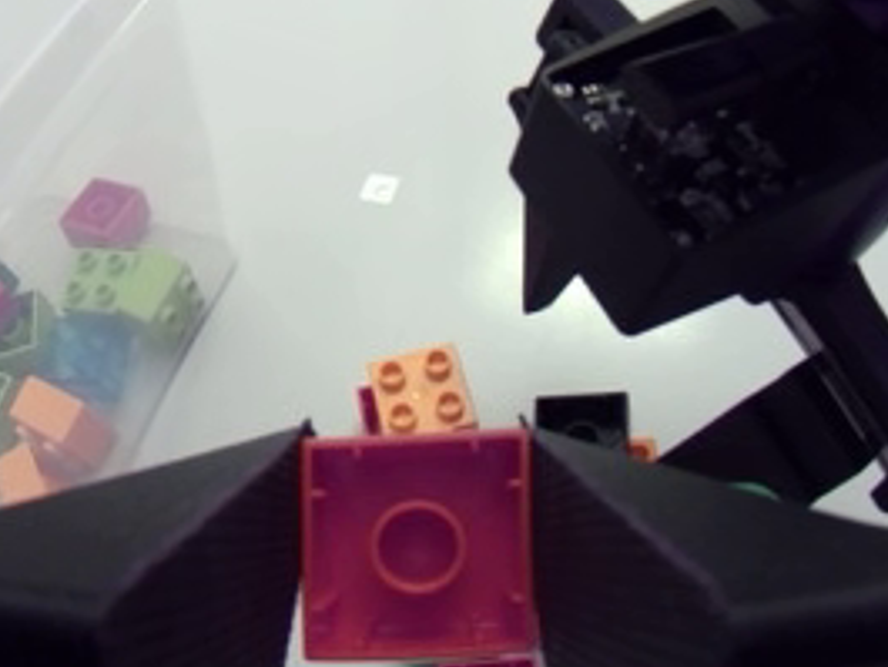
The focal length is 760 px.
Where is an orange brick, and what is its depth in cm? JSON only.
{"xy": [420, 387], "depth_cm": 25.3}
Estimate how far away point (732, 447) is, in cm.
17.0
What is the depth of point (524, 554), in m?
0.098
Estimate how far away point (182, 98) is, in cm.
25.7
